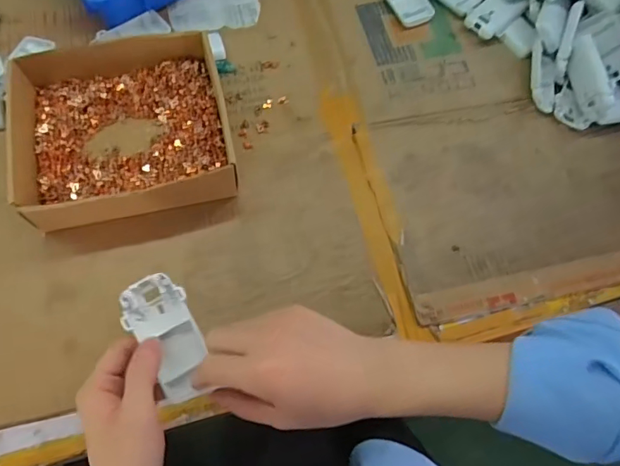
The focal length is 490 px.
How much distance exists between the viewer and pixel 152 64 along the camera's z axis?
53.2cm

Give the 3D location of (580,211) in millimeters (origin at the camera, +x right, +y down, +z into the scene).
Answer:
(289, -24, 541)

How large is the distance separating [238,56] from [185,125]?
0.123 meters

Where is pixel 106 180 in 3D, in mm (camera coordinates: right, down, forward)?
(-209, -53, 491)

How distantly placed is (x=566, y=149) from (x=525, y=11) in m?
0.179

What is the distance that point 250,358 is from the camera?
326 millimetres

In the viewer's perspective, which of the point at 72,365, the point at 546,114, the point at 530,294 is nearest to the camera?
the point at 72,365

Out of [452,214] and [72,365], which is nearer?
[72,365]

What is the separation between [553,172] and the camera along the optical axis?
0.561 meters

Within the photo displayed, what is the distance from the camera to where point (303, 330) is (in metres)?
0.338

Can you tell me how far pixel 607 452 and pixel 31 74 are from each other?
0.605 meters

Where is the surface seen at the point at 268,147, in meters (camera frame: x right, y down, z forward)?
(-0.046, -0.095, 0.538)

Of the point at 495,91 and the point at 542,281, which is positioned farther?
the point at 495,91

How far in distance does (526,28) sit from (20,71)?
56.9 cm

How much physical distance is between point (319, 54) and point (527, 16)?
25.2 centimetres

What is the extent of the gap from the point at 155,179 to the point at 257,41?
0.228 meters

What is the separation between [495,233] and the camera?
52.8 centimetres

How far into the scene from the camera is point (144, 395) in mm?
342

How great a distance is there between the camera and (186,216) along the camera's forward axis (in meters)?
0.509

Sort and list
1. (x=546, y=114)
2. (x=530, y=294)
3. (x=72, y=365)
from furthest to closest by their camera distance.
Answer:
(x=546, y=114), (x=530, y=294), (x=72, y=365)

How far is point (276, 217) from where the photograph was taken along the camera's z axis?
51.5 centimetres

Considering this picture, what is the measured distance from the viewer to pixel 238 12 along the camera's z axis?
1.973 feet

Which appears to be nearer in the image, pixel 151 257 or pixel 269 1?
pixel 151 257
